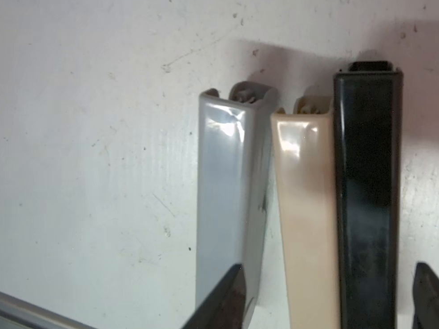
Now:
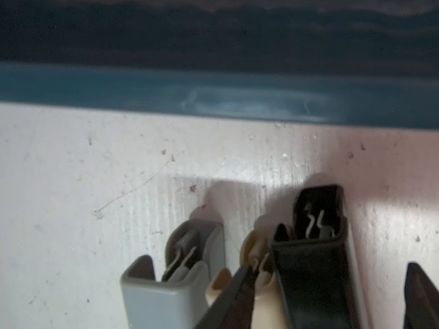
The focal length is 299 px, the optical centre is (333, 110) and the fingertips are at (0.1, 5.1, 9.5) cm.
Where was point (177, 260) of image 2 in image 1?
[240, 101]
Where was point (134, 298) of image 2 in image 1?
[207, 112]
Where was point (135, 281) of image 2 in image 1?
[211, 97]
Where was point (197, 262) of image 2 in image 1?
[259, 100]
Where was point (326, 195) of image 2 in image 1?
[377, 64]
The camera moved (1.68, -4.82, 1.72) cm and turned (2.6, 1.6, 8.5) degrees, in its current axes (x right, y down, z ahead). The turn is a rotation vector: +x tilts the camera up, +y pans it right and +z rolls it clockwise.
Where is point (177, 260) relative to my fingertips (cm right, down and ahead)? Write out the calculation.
In image 1: (240, 101)
Lens distortion: small, but non-square pixels can throw off triangulation
Depth by eye ≈ 12.3 cm
Right of the camera ≈ -6.4 cm
Down from the camera ≈ 5.7 cm
Offset = (right, down, depth) - fingertips = (-6.4, 5.7, 12.3) - (0.1, 5.1, 9.5) = (-6.5, 0.6, 2.8) cm
Between the fingers? no
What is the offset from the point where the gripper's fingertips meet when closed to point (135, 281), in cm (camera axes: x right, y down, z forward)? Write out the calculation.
In image 1: (211, 97)
Lens distortion: small, but non-square pixels can throw off triangulation
Depth by eye ≈ 11.0 cm
Right of the camera ≈ -7.3 cm
Down from the camera ≈ 5.9 cm
Offset = (right, down, depth) - fingertips = (-7.3, 5.9, 11.0) - (0.1, 5.1, 9.5) = (-7.4, 0.8, 1.5) cm
Between the fingers? no
